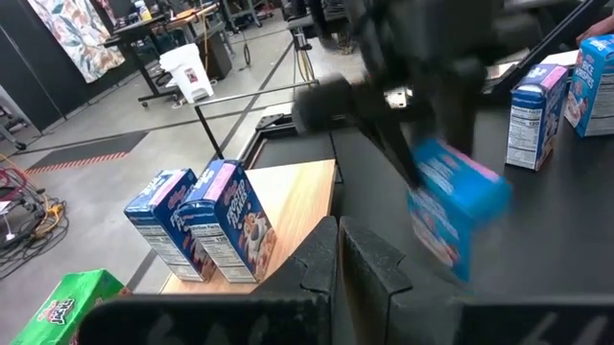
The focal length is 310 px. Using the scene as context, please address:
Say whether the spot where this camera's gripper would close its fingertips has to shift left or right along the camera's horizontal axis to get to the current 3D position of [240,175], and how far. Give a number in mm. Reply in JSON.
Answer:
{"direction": "left", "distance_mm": 83}

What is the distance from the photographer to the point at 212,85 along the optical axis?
4.09m

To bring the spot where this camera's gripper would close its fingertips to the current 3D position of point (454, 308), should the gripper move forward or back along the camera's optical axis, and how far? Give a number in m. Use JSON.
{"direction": "back", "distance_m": 0.073}

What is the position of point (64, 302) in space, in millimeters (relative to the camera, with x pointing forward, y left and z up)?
(230, 183, -95)

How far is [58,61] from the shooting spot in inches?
176.41

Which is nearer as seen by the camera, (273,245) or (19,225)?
(273,245)

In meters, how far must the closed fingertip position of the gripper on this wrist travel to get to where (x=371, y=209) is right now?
0.36

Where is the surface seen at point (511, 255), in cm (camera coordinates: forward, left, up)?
(34.4, -22.6, -9.0)

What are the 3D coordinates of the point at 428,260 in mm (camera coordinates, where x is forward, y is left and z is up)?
(367, -141, -101)

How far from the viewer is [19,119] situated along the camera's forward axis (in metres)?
4.36

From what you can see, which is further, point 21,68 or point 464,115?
point 21,68

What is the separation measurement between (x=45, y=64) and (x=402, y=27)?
5.80 meters

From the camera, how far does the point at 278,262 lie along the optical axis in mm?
370

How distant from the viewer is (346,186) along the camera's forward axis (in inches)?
20.19

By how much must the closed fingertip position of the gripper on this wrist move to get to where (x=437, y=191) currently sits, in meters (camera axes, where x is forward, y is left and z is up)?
(0.116, -0.083, 0.008)

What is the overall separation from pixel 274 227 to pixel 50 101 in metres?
5.56

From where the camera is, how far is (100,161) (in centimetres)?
312.7

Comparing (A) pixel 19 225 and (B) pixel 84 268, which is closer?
(B) pixel 84 268

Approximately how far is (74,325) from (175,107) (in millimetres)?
3999

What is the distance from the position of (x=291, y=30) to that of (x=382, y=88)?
3.043ft

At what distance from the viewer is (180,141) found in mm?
2980

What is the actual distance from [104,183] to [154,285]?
156.2 cm

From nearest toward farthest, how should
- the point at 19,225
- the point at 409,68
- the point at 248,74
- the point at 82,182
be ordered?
the point at 409,68, the point at 19,225, the point at 82,182, the point at 248,74

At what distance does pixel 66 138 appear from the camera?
4.02 m

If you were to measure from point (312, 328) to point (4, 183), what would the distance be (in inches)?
159.54

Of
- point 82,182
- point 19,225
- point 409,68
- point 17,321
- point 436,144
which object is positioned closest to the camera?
point 409,68

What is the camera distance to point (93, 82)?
498.9 cm
